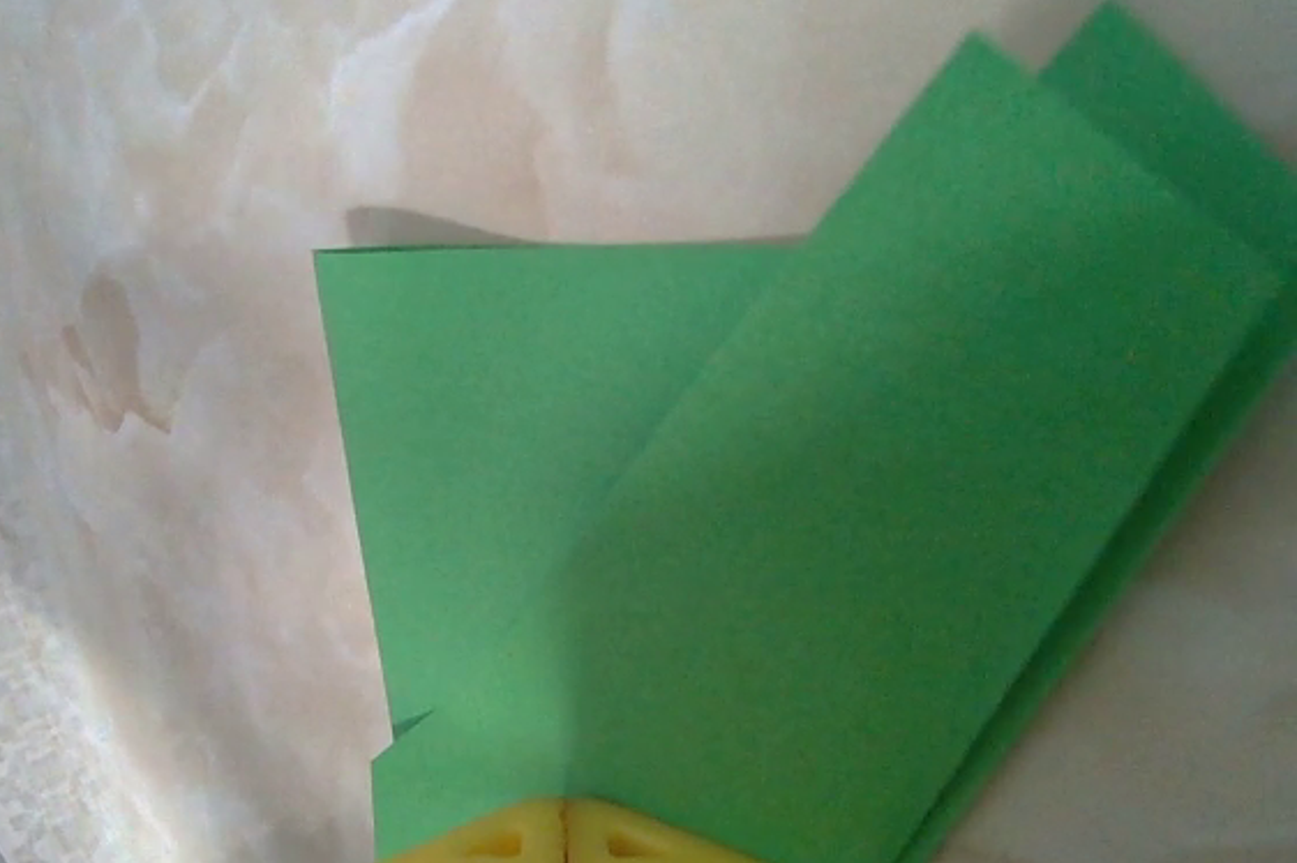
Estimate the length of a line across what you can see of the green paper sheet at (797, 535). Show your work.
Physical span ≈ 3.0 cm
Edge pixels: (663, 424), (998, 700)
Span in pixels = √((998 − 663)² + (700 − 424)²) = 434 px
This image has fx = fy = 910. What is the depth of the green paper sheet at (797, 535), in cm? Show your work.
Depth = focal length × physical span ÷ span in pixels = 910 × 3.0 ÷ 434 = 6.3 cm
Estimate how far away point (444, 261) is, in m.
0.082
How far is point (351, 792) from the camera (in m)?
0.132
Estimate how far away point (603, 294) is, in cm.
7.1
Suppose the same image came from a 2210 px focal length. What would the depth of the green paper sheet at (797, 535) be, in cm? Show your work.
Depth = focal length × physical span ÷ span in pixels = 2210 × 3.0 ÷ 434 = 15.3 cm
